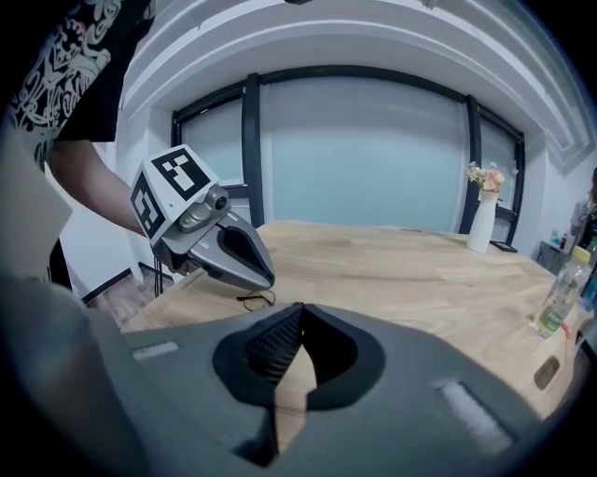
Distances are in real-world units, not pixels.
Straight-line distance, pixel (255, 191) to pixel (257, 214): 0.175 m.
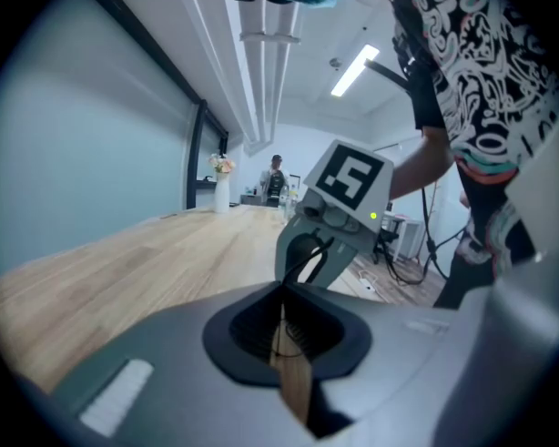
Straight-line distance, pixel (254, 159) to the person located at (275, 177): 1.255 m.
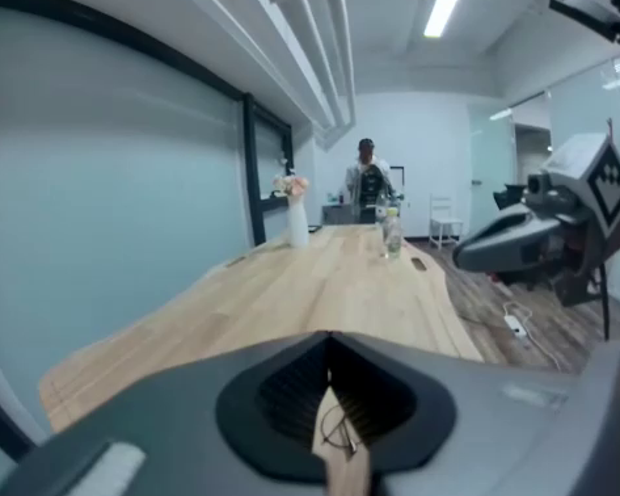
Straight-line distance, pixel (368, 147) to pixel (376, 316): 2.220 m.
